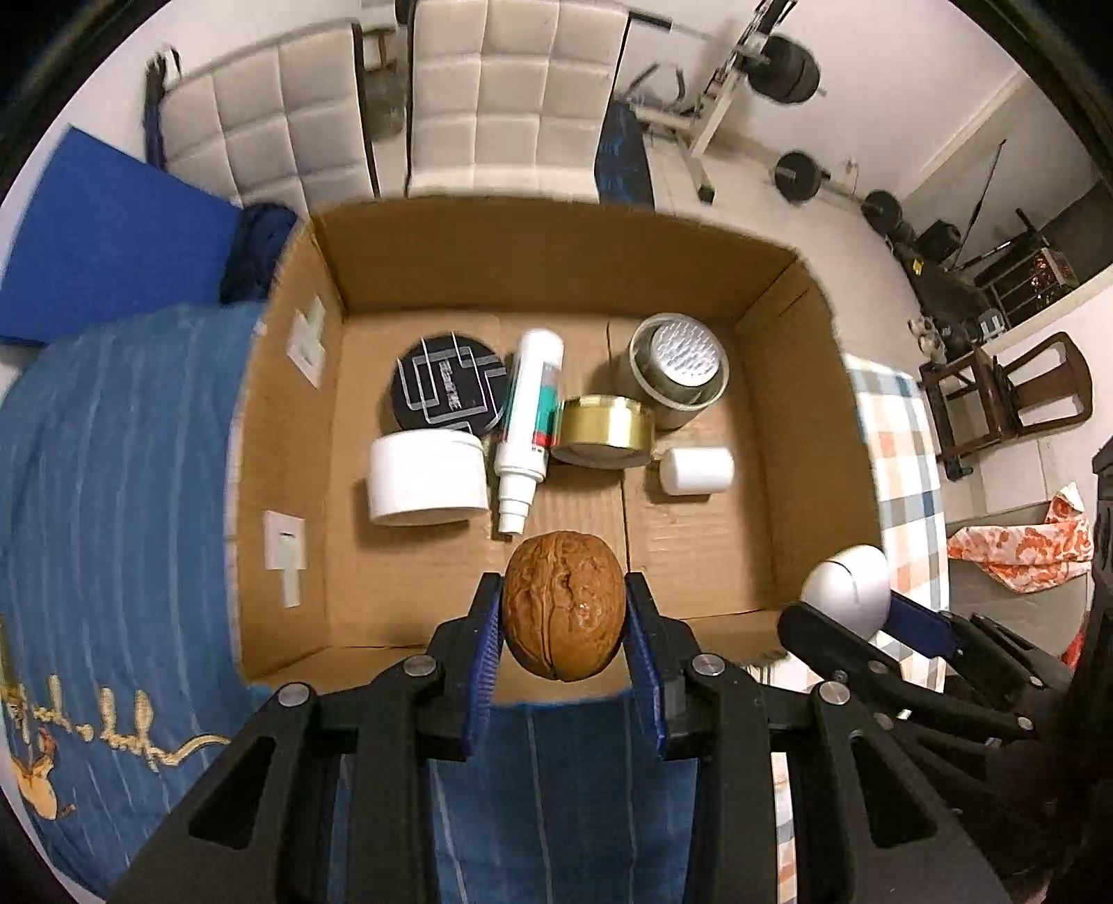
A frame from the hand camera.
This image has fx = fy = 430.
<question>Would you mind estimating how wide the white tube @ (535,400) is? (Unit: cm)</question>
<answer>~3.0 cm</answer>
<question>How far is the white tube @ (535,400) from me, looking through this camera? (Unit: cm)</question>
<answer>~25.8 cm</answer>
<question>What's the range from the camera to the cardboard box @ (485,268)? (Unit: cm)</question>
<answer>~25.4 cm</answer>
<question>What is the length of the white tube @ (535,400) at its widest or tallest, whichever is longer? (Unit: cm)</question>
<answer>~13.2 cm</answer>
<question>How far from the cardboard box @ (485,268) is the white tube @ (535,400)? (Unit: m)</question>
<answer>~0.095 m</answer>
